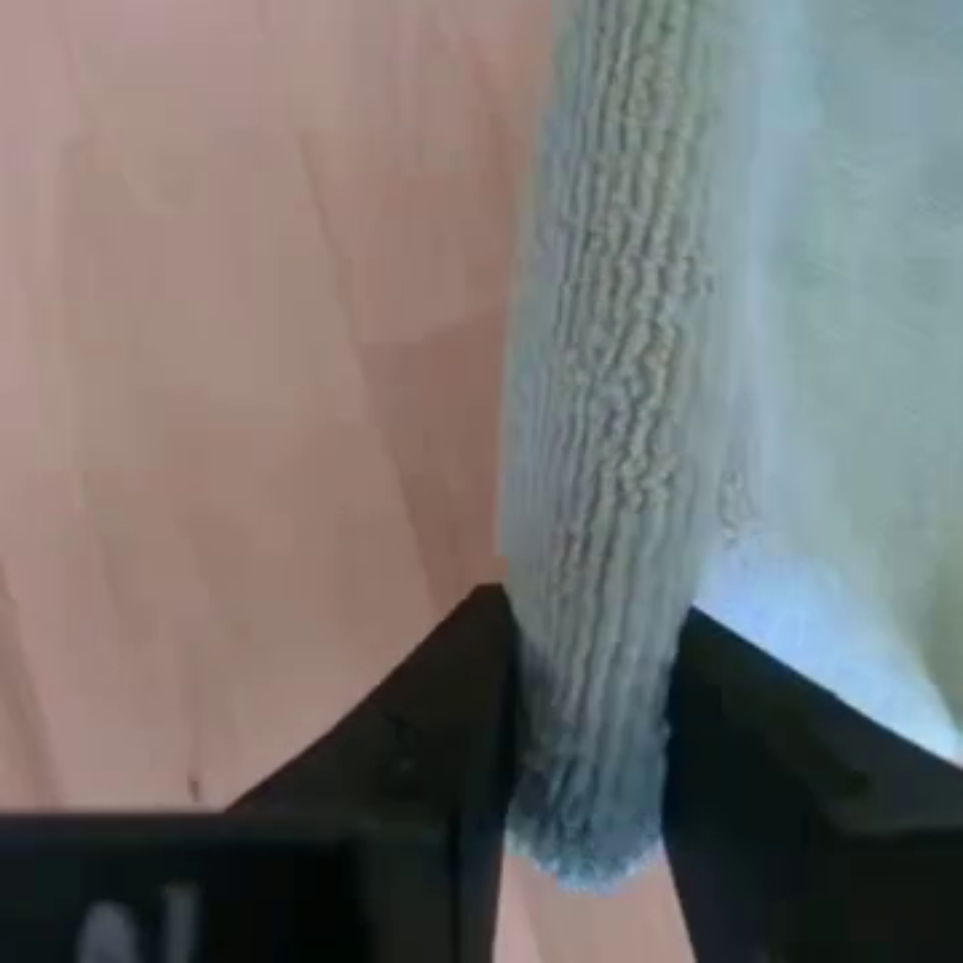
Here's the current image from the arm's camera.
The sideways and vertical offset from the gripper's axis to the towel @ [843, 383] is 6 centimetres to the right and 1 centimetre up.
